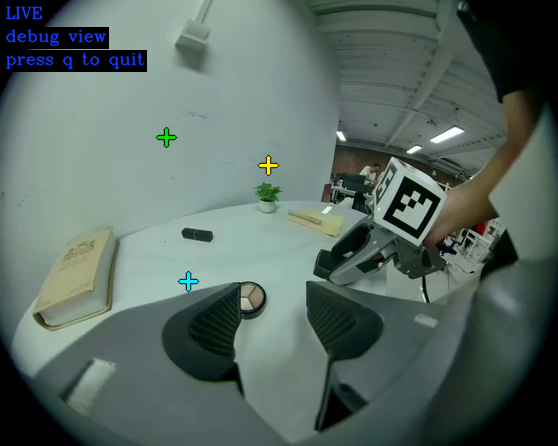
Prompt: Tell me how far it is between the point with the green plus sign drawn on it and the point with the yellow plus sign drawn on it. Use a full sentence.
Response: Taking depth into account, the point with the green plus sign drawn on it and the point with the yellow plus sign drawn on it are 0.477 m apart.

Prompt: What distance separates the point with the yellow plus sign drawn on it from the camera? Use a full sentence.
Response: The depth of the point with the yellow plus sign drawn on it is 0.651 m.

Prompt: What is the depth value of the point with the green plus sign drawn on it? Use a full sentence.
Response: The point with the green plus sign drawn on it has a depth from the camera of 0.252 m.

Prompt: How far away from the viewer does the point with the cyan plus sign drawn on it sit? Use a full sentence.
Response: Measured from the camera, the point with the cyan plus sign drawn on it is 0.176 m away.

